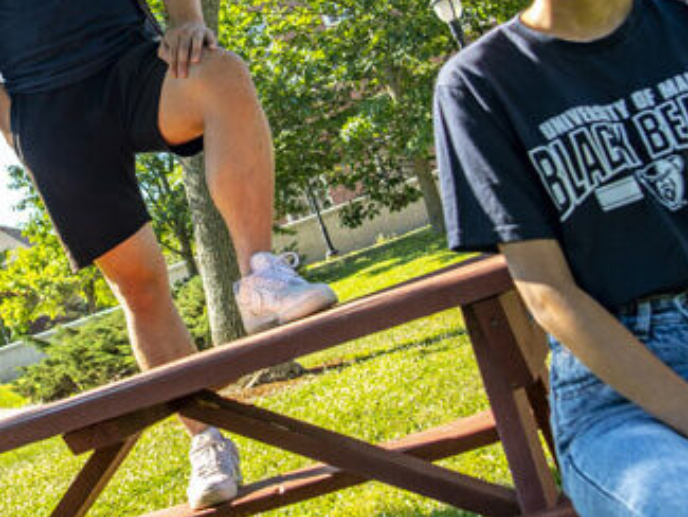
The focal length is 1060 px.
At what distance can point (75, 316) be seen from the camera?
167 ft

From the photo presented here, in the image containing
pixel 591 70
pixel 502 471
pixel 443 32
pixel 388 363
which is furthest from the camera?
pixel 443 32

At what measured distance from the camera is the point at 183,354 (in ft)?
11.4

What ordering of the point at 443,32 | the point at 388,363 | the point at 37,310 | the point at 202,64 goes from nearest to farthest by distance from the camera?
the point at 202,64 → the point at 388,363 → the point at 443,32 → the point at 37,310

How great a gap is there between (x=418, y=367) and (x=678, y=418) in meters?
7.04

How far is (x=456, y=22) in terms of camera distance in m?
18.3

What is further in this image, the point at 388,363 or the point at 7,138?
the point at 388,363

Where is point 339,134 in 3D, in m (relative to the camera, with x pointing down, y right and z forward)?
(-3.15, -0.16, 27.24)

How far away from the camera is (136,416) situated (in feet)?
8.46

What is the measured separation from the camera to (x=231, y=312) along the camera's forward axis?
10739 millimetres

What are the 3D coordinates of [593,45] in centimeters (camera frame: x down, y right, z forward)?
(-43, 50, 225)

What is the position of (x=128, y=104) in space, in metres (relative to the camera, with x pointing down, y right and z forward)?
(-0.47, -0.66, 3.16)

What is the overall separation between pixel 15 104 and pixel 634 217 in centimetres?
199

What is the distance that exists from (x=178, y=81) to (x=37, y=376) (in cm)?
1685

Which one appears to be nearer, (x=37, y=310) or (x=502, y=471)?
(x=502, y=471)

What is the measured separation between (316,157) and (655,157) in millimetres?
25572

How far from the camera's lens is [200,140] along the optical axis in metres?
3.20

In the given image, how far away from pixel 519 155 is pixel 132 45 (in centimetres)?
152

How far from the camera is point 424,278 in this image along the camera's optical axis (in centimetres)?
259

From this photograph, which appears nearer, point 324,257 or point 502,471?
point 502,471

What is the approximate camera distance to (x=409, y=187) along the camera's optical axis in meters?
29.3

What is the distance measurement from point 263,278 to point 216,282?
7.78 metres

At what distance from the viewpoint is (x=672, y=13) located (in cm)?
230
